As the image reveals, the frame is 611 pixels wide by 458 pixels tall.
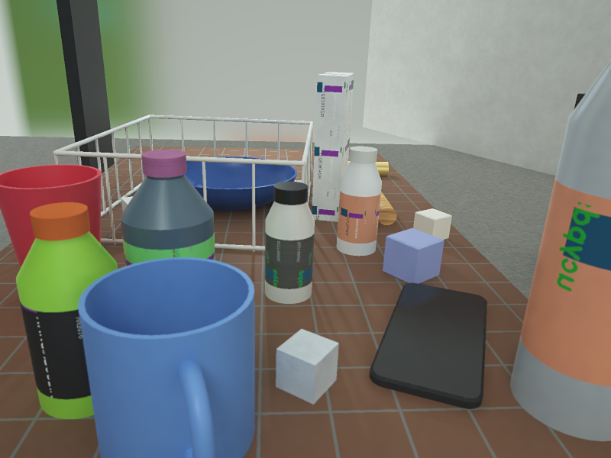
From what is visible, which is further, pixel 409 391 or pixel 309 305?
pixel 309 305

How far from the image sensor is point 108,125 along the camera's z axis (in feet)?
6.508

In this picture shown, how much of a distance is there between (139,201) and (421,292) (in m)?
0.264

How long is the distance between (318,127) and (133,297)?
38.1cm

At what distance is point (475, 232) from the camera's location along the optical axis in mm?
2672

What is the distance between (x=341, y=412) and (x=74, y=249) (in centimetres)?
19.0

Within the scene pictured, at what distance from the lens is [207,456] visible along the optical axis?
0.204 m

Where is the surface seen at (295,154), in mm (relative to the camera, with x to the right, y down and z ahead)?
(-22, -161, 1050)

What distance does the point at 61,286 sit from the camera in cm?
26.9

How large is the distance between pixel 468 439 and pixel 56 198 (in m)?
0.344

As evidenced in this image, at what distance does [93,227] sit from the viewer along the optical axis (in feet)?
1.381

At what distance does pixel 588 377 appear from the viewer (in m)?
0.284

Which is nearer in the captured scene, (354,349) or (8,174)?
(354,349)

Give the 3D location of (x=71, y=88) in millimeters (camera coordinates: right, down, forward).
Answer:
(-811, -486, 1680)

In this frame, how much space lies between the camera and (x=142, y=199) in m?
0.332

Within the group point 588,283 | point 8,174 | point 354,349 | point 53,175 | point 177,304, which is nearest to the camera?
point 588,283

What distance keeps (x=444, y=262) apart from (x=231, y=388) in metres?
0.352

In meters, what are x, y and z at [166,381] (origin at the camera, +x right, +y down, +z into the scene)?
(-0.065, 0.071, 0.227)

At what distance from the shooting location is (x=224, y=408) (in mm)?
249

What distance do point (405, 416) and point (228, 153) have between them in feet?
2.678

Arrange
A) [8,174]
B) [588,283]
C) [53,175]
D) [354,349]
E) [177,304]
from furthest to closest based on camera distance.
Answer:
1. [53,175]
2. [8,174]
3. [354,349]
4. [177,304]
5. [588,283]

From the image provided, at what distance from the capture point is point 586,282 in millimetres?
271
